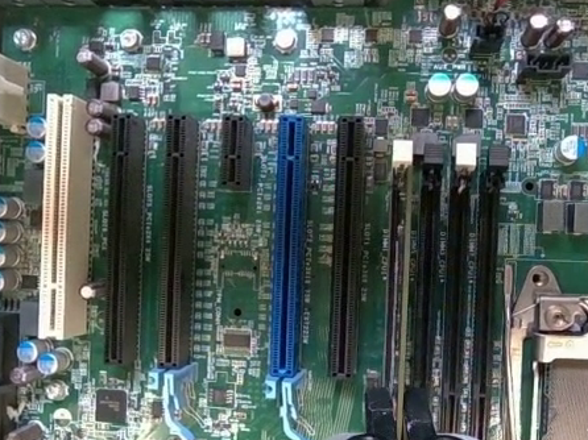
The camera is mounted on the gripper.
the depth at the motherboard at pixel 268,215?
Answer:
18.9 cm.
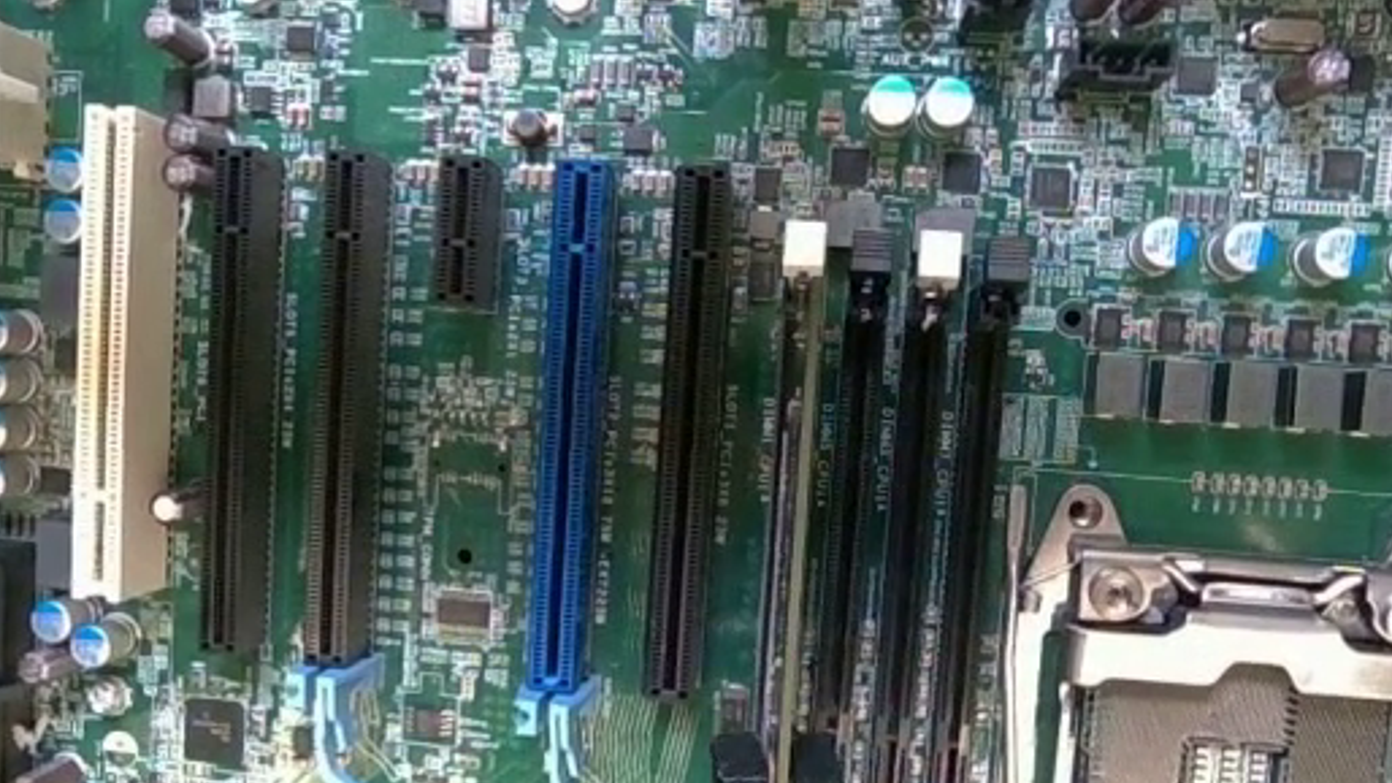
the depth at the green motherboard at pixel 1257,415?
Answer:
17.1 cm.
